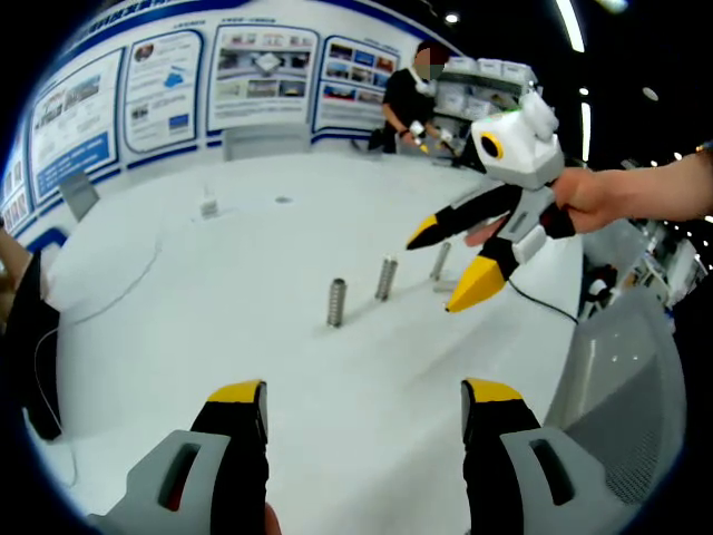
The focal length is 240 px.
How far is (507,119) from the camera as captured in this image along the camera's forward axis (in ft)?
0.426

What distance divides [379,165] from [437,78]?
109.15 inches

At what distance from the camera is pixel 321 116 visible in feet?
6.314

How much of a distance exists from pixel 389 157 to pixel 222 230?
1085 millimetres

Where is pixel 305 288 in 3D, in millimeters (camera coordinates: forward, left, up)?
(284, 67, -19)

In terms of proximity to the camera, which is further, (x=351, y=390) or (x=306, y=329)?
(x=306, y=329)

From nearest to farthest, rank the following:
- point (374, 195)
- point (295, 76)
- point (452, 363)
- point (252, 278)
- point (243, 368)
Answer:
point (243, 368), point (452, 363), point (252, 278), point (374, 195), point (295, 76)

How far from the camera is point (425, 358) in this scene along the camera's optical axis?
22.4 centimetres

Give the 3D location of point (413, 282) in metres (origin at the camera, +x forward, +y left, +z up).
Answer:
(0.323, -0.075, -0.014)

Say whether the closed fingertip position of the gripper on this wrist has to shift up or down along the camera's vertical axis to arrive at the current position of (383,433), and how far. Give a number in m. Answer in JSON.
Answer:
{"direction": "down", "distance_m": 0.071}

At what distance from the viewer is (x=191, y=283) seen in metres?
0.254

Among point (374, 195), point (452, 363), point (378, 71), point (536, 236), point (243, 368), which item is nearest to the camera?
point (536, 236)

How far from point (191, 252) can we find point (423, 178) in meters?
0.848

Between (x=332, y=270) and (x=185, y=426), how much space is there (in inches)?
10.20

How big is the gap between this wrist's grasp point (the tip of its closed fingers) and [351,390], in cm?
8.5

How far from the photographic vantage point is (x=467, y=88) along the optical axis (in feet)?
8.789

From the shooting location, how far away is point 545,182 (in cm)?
14.1

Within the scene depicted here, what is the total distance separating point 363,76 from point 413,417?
8.970 ft

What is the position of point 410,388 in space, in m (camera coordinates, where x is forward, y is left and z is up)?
(0.195, -0.046, -0.106)

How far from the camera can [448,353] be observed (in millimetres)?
231

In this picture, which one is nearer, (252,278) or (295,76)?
(252,278)

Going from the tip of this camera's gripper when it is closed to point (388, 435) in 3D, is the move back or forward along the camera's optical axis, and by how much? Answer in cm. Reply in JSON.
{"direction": "forward", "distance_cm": 4.2}

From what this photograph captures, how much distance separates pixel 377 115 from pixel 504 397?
2.834 m

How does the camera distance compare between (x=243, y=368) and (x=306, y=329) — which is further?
(x=306, y=329)

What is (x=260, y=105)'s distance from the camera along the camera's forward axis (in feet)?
5.011

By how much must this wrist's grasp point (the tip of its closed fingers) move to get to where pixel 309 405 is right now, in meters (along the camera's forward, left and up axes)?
(0.055, 0.046, -0.051)

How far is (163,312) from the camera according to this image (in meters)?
0.207
